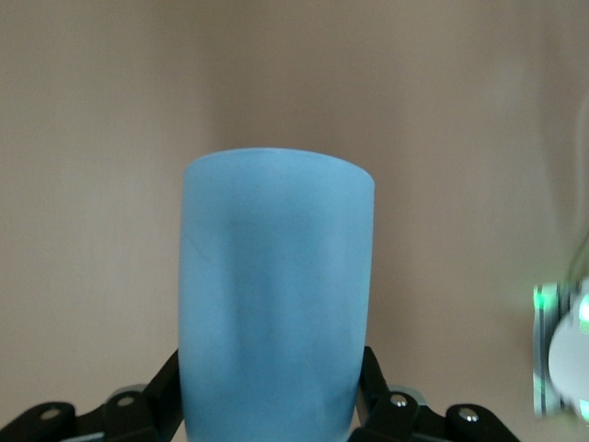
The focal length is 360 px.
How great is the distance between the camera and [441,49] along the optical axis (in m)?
0.448

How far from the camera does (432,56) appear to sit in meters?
0.445

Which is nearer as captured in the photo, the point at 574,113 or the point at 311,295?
the point at 311,295

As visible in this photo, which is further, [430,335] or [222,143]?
[430,335]

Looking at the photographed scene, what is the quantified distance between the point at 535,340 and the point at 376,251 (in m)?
0.293

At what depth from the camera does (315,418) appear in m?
0.112

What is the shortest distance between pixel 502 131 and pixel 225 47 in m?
0.375

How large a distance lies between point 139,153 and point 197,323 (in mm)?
302

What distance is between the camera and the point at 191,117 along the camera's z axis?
1.233ft

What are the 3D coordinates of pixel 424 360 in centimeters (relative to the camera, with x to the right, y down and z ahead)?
(16.7, 17.8, 46.5)

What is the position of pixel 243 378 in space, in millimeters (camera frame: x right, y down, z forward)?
(-16, 47, 108)

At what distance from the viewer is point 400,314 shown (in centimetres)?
45.2

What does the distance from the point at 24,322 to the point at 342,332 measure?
369mm

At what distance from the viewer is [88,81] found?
1.145 feet

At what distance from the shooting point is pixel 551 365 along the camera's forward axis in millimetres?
516

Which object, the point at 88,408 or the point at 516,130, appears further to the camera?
the point at 516,130

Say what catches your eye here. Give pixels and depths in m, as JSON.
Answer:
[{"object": "cup", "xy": [277, 295], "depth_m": 0.107}]

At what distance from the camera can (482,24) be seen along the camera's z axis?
46.3 cm
